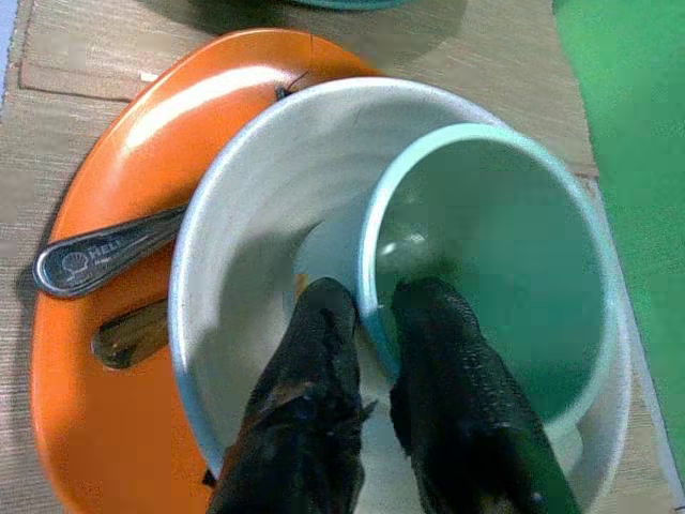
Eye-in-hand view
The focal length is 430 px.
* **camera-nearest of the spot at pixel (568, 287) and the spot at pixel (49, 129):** the spot at pixel (568, 287)
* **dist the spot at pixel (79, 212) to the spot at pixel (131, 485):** 9.3 centimeters
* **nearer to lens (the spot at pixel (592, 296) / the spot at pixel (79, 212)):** the spot at pixel (592, 296)
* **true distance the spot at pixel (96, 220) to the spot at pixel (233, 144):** 7.0 centimeters
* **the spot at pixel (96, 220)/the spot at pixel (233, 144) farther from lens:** the spot at pixel (96, 220)
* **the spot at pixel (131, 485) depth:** 13.7 centimeters
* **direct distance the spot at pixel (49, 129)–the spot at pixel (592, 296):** 19.4 centimeters
